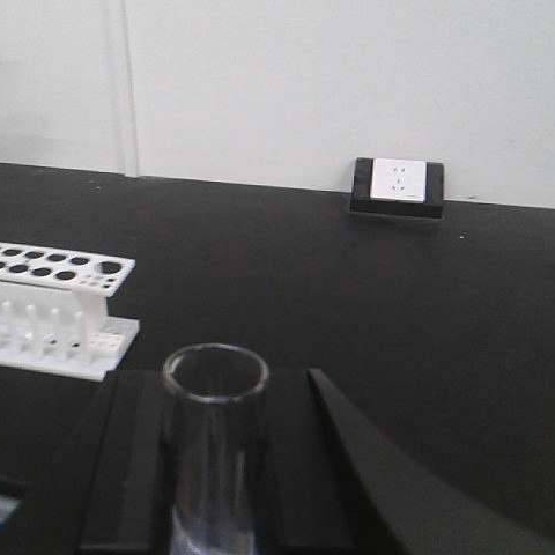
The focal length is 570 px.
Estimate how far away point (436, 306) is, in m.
0.719
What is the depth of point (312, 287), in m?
0.764
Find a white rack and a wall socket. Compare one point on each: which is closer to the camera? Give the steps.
White rack: pixel (31, 305), depth ≈ 60.9 cm
Wall socket: pixel (399, 179), depth ≈ 97.8 cm
Comparison: 60.9 < 97.8
Answer: white rack
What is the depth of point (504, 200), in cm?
100.3
